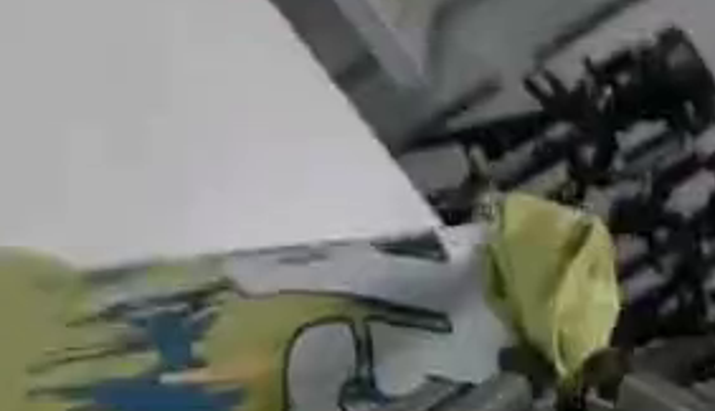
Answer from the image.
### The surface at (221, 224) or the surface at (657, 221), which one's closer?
the surface at (221, 224)

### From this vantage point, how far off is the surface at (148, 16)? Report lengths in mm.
roughly 439 mm

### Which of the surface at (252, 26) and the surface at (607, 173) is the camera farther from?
the surface at (607, 173)

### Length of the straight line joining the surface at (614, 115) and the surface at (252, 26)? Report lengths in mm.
roughly 794 mm

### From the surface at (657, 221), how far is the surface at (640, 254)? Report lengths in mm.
roughly 72 mm

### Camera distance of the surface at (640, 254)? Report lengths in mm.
roughly 1324 mm

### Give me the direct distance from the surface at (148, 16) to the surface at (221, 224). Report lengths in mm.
roughly 118 mm

